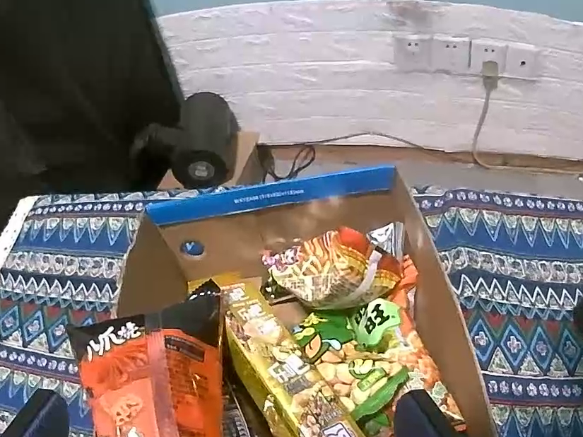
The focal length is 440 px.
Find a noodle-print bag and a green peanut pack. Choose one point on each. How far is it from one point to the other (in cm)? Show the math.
Noodle-print bag: at (331, 269), depth ≈ 28.5 cm
Green peanut pack: at (352, 361), depth ≈ 26.4 cm
Gap across the image ≈ 5.9 cm
Depth gap = 28.5 - 26.4 = 2.1 cm
Straight-line distance = √(gap across the image² + depth gap²) = √(5.9² + 2.1²) = 6.3 cm
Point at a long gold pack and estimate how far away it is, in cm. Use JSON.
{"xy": [317, 425], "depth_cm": 22.7}
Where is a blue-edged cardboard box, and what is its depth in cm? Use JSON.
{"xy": [451, 305], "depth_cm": 24.4}
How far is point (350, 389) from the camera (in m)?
0.258
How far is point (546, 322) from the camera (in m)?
0.322
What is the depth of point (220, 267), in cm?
42.8
